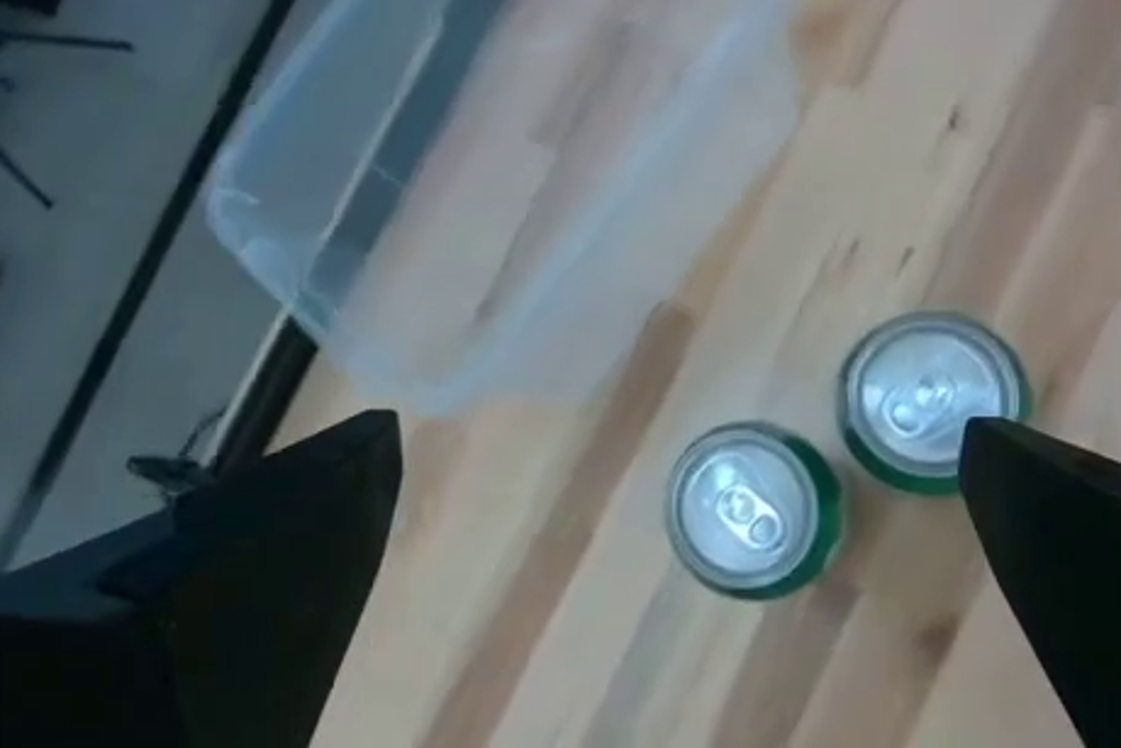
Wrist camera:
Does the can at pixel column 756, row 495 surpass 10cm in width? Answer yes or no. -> no
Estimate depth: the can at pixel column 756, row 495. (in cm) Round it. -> 27cm, roughly.
